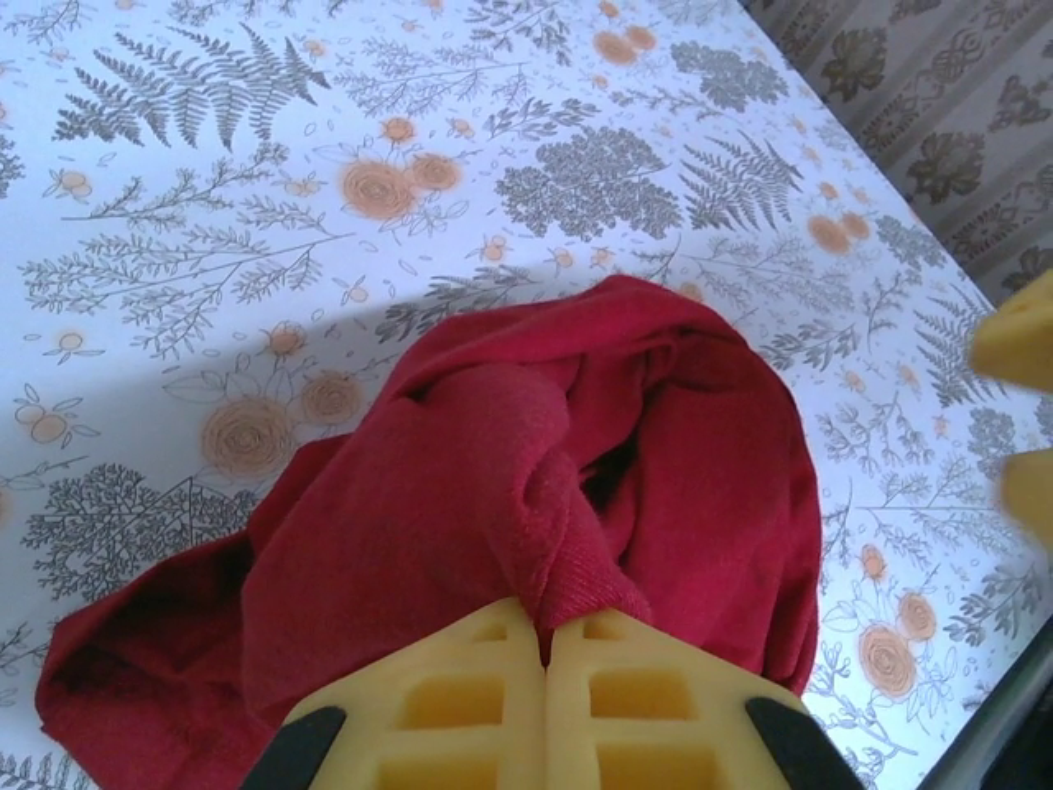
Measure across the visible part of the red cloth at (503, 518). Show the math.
True span ≈ 27.3 cm
Edge pixels: (136, 581), (811, 466)
Span in the image = √((811 - 136)² + (581 - 466)²) = 685 px
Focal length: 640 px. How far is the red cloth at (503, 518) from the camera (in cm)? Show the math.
Distance = focal length · true span / span in the image = 640 · 27.3 / 685 = 25.5 cm
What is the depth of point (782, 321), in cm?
45.6
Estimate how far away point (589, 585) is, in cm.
8.4
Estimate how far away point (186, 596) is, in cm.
24.3
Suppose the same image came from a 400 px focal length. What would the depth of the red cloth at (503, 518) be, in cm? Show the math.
Distance = focal length · true span / span in the image = 400 · 27.3 / 685 = 15.9 cm
